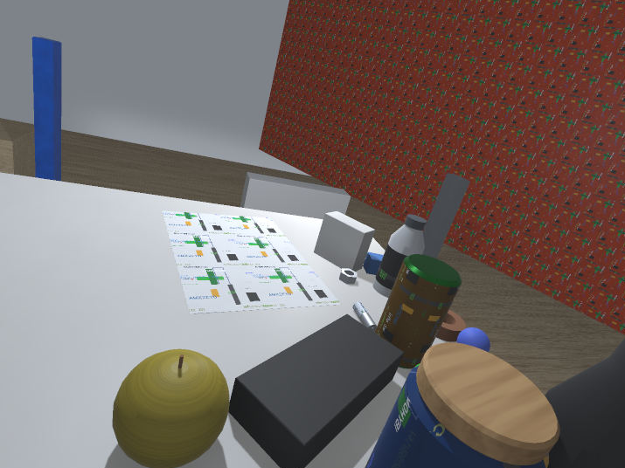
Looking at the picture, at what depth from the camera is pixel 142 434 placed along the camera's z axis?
227 mm

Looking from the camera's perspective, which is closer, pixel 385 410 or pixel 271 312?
pixel 385 410

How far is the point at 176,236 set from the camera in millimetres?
579

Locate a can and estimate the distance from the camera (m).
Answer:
(418,306), 0.397 m

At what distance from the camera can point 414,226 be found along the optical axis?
1.787ft

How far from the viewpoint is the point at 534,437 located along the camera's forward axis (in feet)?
0.581

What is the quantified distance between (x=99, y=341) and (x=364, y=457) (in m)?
0.265

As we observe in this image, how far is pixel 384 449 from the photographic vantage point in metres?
0.223

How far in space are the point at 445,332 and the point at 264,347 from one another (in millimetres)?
255

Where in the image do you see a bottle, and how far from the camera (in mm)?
(398, 251), 552 mm

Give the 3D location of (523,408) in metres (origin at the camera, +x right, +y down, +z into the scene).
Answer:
(0.110, 0.092, 0.194)

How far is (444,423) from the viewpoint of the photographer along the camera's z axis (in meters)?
0.186

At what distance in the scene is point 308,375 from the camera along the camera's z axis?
325mm

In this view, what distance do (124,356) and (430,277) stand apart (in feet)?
1.017

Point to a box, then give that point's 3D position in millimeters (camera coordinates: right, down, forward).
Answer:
[343,241], at (52, 14, 616)

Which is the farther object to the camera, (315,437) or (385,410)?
(385,410)

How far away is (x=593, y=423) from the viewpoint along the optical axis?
0.193 metres

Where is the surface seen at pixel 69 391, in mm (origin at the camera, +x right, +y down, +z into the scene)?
(-196, 128, 294)

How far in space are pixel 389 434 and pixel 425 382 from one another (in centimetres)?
4.7
